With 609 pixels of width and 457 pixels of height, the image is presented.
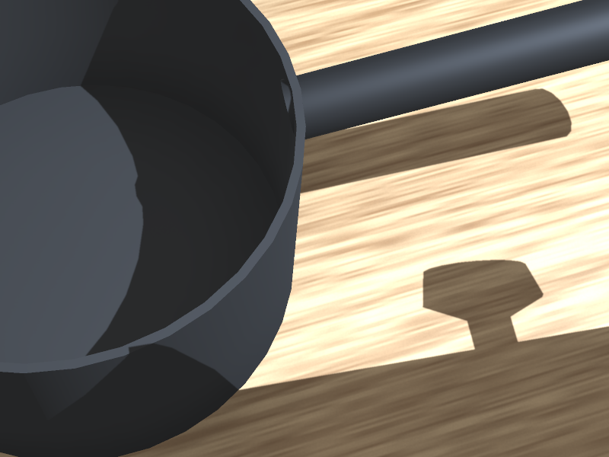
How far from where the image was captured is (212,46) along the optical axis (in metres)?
0.476

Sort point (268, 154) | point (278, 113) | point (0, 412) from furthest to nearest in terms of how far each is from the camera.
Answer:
point (268, 154), point (278, 113), point (0, 412)

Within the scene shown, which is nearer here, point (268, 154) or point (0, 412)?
point (0, 412)

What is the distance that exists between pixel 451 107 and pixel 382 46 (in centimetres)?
4.2

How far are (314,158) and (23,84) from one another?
4.86 inches

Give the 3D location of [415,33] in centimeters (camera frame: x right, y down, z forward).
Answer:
(4.8, -8.5, 54.8)

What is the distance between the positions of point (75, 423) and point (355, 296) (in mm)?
126

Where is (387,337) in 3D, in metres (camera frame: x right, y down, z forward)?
(0.032, 0.042, 0.481)

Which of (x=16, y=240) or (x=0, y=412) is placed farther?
(x=16, y=240)

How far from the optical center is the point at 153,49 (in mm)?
500

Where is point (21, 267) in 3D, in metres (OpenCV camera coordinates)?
(-0.109, 0.015, 0.487)

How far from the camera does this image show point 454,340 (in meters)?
0.481

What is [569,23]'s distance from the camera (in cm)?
41.3

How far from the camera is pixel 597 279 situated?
494 mm

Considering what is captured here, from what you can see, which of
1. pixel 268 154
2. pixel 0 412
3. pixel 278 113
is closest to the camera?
pixel 0 412

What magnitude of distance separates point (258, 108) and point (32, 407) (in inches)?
5.74

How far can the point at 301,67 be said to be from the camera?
1.767 feet

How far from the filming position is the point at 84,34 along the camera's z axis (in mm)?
498

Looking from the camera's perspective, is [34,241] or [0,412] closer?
[0,412]

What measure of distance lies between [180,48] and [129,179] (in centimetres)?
5.7

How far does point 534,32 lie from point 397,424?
0.498 feet

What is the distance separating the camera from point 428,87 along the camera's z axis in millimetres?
417

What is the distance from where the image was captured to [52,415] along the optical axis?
406mm
